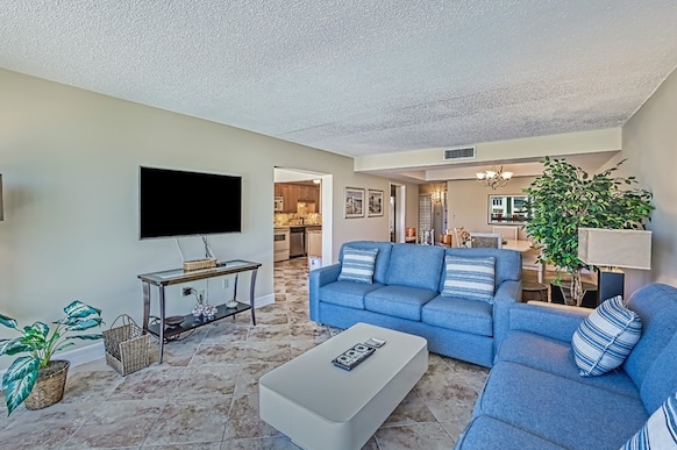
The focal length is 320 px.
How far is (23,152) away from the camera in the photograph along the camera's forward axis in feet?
8.06

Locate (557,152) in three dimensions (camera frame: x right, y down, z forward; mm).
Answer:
(2980, -991, 4469)

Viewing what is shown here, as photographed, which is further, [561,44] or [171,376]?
[171,376]

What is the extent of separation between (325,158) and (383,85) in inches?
119

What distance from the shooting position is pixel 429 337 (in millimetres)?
3044

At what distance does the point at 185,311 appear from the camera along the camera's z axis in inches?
141

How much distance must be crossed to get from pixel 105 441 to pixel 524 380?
7.77ft

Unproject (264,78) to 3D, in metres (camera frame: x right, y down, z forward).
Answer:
(-0.60, -1.19, 2.54)

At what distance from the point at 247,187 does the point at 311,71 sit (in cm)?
219

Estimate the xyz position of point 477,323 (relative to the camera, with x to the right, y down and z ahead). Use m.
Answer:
(1.17, 0.84, 2.79)

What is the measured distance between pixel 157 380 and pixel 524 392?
2.56 meters

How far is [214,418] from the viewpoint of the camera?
2103 millimetres

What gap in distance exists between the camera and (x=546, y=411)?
1.43 m

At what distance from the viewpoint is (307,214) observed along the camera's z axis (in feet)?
31.7

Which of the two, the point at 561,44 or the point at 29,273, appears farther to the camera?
the point at 29,273

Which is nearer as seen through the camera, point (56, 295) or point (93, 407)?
point (93, 407)

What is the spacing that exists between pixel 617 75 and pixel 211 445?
383 cm

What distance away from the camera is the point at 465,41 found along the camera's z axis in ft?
6.61

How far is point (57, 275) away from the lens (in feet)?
8.75

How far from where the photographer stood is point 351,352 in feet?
7.37

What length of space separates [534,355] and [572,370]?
19 centimetres
